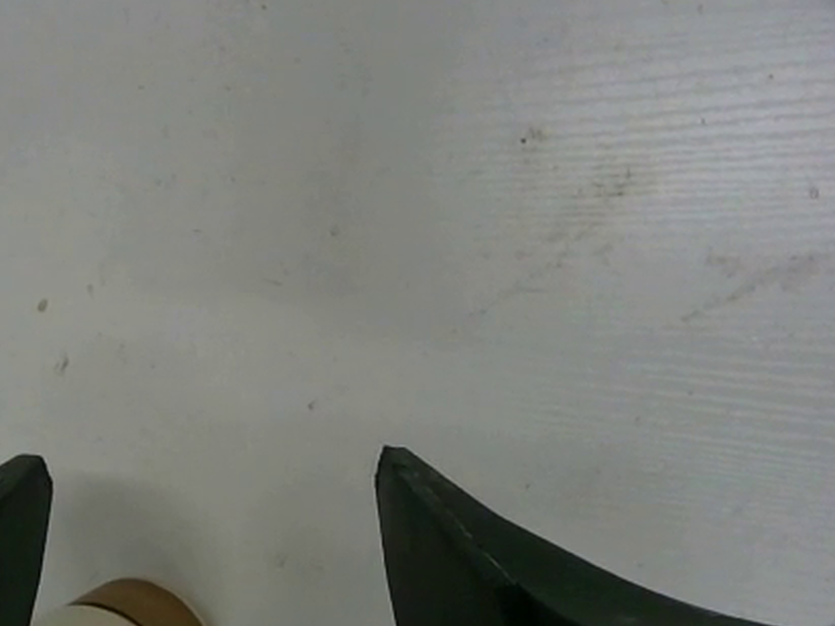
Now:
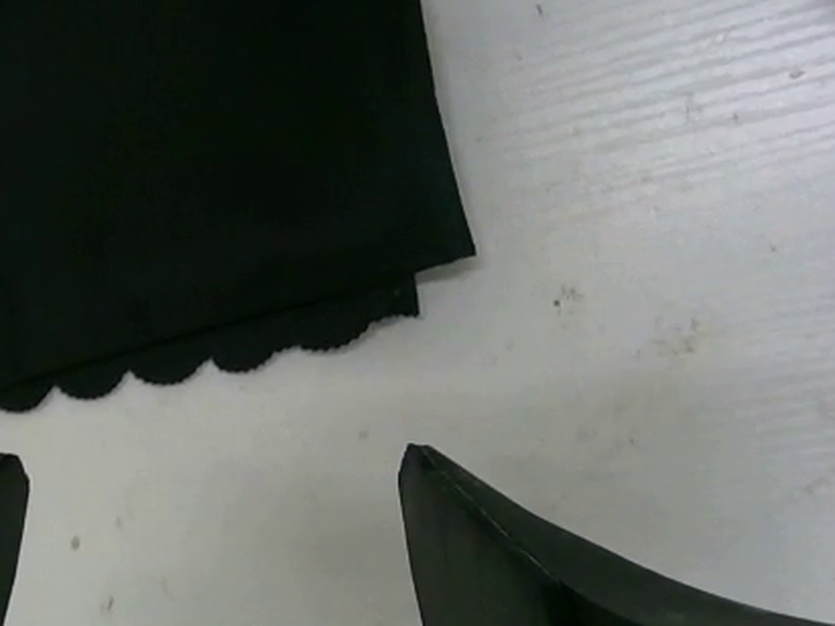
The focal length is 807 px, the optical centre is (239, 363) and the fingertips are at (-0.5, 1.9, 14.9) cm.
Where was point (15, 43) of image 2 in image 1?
out of view
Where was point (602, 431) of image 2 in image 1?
[537, 252]
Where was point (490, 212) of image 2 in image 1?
[486, 55]
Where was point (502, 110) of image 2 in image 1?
out of view
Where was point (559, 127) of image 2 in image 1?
out of view
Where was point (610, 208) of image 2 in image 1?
[584, 66]
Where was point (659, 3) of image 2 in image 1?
out of view
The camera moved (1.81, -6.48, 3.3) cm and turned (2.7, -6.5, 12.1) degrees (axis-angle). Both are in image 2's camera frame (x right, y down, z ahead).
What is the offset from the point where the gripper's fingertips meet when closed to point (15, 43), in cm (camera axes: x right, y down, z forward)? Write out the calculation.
Match in image 1: out of view, so can't triangulate
Depth ≈ 29.2 cm
Right of the camera ≈ -8.2 cm
Down from the camera ≈ -11.7 cm
From the fingertips = (right, down, depth) - fingertips = (-8.2, -11.7, 29.2) - (-0.5, 1.9, 14.9) = (-7.7, -13.6, 14.3) cm
Between the fingers? no
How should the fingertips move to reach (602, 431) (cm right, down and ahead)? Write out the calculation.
Match in image 1: (537, 252)
Lens distortion: small
With the camera's turn undone = (537, 252) rotated by (-2.7, 6.5, -12.1) degrees = (615, 214)
Disparity in y = 214 - 431 = -217 px
Pixels from centre = 214 - 363 = -149 px
Depth = (focal length * move down - pixels from centre * move ahead) / disparity = (807 * (-6.48) - (-149) * 3.3) / (-217) = (-5229.36 - (-491.7)) / (-217) = -4737.66 / (-217) = 21.8 cm
Right of the camera = (x - centre x) * depth / focal length = (602 - 239) * 21.8 / 807 = 9.8 cm
Down from the camera = (y - centre y) * depth / focal length = (431 - 363) * 21.8 / 807 = 1.8 cm
From the fingertips = (right, down, depth) - fingertips = (9.8, 1.8, 21.8) - (-0.5, 1.9, 14.9) = (10.3, -0.1, 6.9) cm
Between the fingers? no
